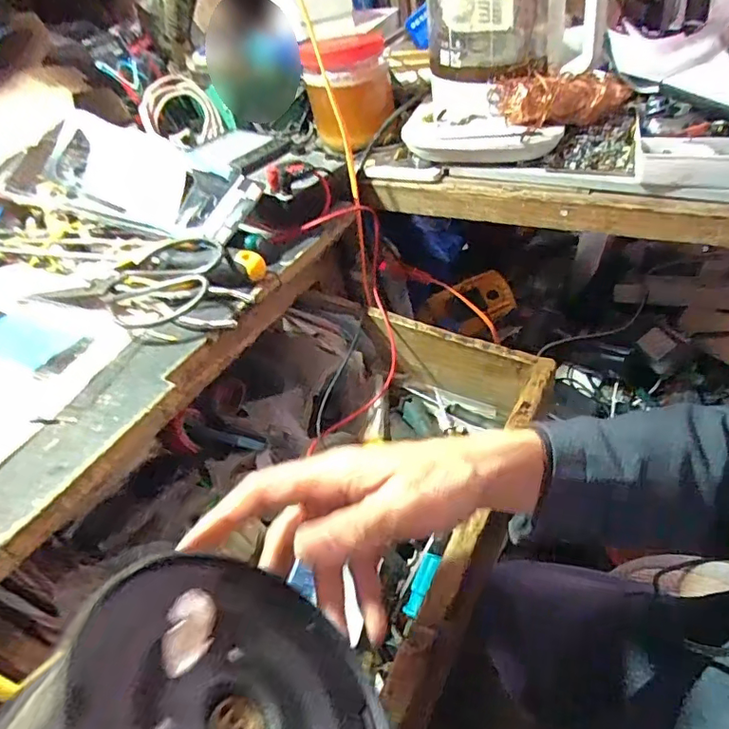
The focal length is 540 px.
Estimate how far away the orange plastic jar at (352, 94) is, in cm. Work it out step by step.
Endpoints: (356, 34), (356, 151)
Physical size ≈ 13.6 cm
Size in the image = 151 - 34 = 117 px
Depth = focal length * physical size / size in the image = 540 * 13.6 / 117 = 62.8 cm
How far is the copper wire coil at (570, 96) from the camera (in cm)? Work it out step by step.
Endpoints: (491, 101), (632, 95)
Physical size ≈ 14.2 cm
Size in the image = sqrt((632 - 491)^2 + (101 - 95)^2) = 141 px
Depth = focal length * physical size / size in the image = 540 * 14.2 / 141 = 54.4 cm
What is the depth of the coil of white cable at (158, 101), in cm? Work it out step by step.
Endpoints: (138, 111), (219, 111)
Physical size ≈ 9.8 cm
Size in the image = 219 - 138 = 81 px
Depth = focal length * physical size / size in the image = 540 * 9.8 / 81 = 65.3 cm
